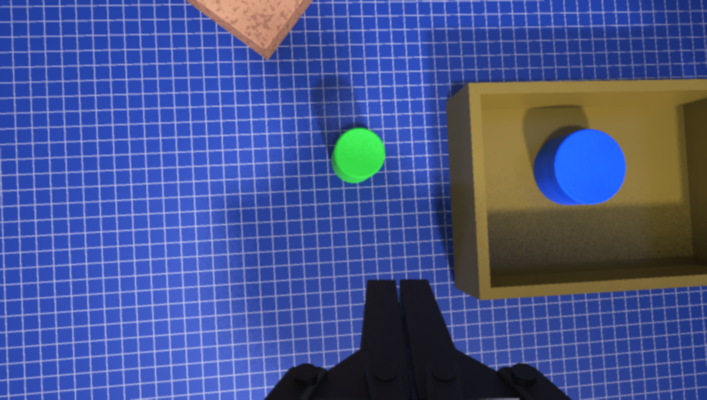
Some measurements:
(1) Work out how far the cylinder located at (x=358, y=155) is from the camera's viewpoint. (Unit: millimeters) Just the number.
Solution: 273
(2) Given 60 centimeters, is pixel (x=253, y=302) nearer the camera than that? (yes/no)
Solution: yes
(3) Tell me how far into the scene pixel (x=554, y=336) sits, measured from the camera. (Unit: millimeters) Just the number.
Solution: 322
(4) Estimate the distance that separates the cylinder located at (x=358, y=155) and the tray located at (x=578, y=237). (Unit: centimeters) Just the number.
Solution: 17.2
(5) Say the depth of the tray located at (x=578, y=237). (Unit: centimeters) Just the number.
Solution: 32.3
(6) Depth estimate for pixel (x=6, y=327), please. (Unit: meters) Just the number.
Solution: 0.288
